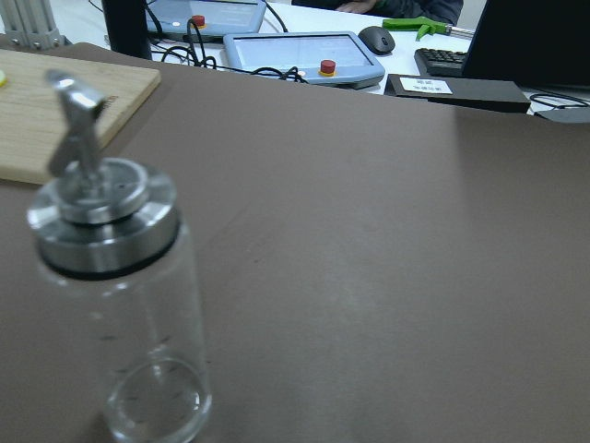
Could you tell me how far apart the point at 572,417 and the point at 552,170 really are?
Around 306 mm
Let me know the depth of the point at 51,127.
Around 448 mm
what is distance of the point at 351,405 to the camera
Around 274 mm
